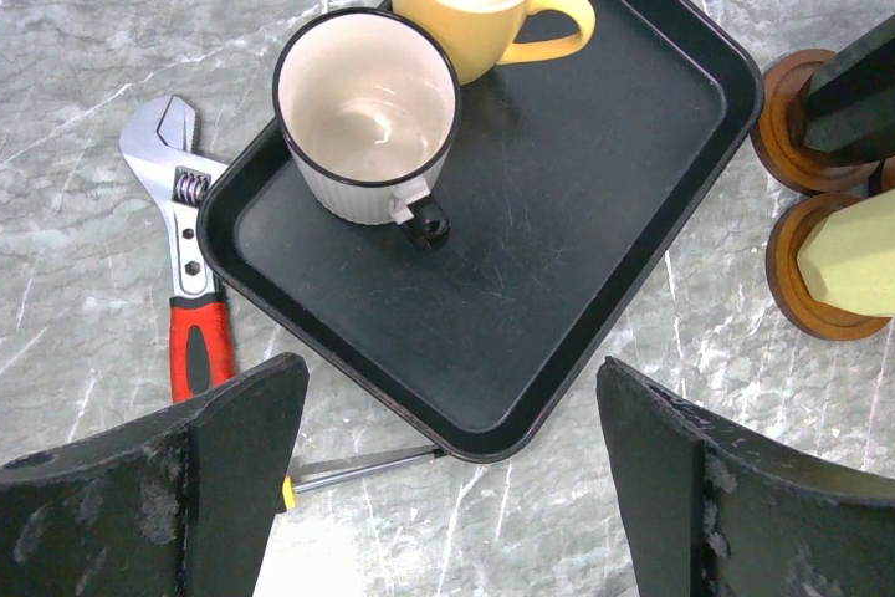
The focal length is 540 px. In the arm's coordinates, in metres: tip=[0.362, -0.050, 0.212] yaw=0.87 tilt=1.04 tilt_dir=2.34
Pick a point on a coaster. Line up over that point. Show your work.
Coaster: pixel (826, 322)
Going straight down, the gripper lands at: (408, 372)
Error right in the picture ≈ 0.296 m
Error up in the picture ≈ 0.039 m
Picture right, in the arm's axes = (cos(yaw), sin(yaw)) = (cos(0.87), sin(0.87)) = (0.645, 0.764)
Picture up, in the arm's axes = (-sin(yaw), cos(yaw)) = (-0.764, 0.645)
Move = error right · picture right + error up · picture up = 0.296 · (0.645, 0.764) + 0.039 · (-0.764, 0.645) = (0.161, 0.251) m
New position = tip + move = (0.362, -0.050) + (0.161, 0.251) = (0.523, 0.201) m
Length of the move = √(0.161² + 0.251²) = 0.298 m
Lined up before moving (within 0.02 m)? 0.298 ≥ 0.02, so no
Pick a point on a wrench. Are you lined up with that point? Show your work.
Wrench: pixel (177, 174)
Going straight down, the gripper lands at: (408, 372)
Error right in the picture ≈ -0.141 m
Error up in the picture ≈ 0.113 m
Picture right, in the arm's axes = (cos(yaw), sin(yaw)) = (cos(0.87), sin(0.87)) = (0.645, 0.764)
Picture up, in the arm's axes = (-sin(yaw), cos(yaw)) = (-0.764, 0.645)
Move = error right · picture right + error up · picture up = -0.141 · (0.645, 0.764) + 0.113 · (-0.764, 0.645) = (-0.177, -0.035) m
New position = tip + move = (0.362, -0.050) + (-0.177, -0.035) = (0.185, -0.085) m
Length of the move = √((-0.177)² + (-0.035)²) = 0.180 m
Lined up (within 0.02 m)? 0.180 ≥ 0.02, so no
